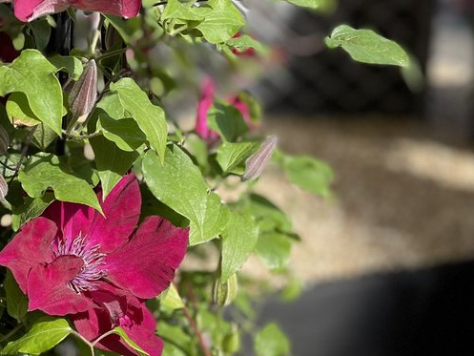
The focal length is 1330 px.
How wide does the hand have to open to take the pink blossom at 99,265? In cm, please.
10.3
